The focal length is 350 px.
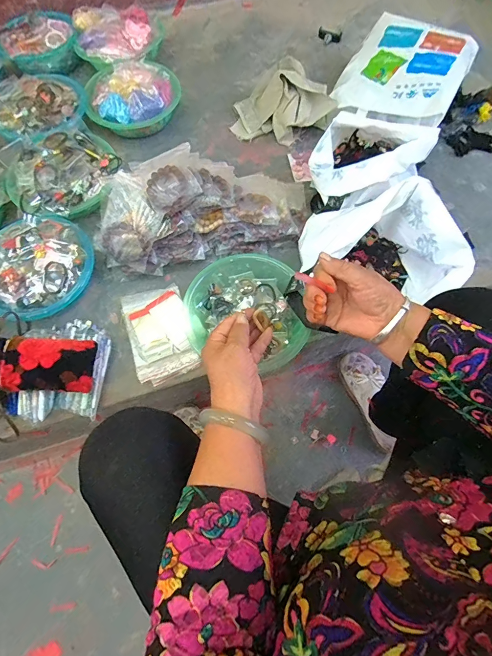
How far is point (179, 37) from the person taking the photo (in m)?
1.117

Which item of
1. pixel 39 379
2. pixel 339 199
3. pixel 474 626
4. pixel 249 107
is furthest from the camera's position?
pixel 249 107

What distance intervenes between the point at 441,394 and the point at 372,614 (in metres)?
0.233

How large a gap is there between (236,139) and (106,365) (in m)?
0.663

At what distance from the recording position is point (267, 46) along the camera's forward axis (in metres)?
1.090

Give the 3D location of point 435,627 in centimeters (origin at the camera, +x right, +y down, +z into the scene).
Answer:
(10.0, 15.9, 18.5)

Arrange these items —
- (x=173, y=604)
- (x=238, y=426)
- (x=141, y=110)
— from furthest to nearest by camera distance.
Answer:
(x=141, y=110) → (x=238, y=426) → (x=173, y=604)

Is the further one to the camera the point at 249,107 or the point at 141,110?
the point at 249,107

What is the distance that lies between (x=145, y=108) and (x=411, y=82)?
62.6 cm

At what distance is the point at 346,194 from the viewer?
0.730m

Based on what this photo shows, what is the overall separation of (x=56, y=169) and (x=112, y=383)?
47.8 centimetres

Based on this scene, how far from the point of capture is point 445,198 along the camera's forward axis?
2.762 feet

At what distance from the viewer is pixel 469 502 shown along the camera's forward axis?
0.252 meters

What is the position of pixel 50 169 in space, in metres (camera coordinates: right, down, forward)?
(-0.419, -0.339, 0.747)

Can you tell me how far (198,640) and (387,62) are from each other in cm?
112.0

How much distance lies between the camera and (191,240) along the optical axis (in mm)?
727

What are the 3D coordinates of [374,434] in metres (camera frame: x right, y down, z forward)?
(0.290, 0.242, 0.787)

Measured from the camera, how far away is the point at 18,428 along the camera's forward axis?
647mm

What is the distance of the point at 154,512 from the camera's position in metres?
0.370

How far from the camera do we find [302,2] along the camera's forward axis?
45.11 inches

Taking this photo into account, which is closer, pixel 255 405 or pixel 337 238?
pixel 255 405

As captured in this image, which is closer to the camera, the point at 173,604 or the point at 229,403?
the point at 173,604

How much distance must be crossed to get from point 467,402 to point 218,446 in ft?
0.826
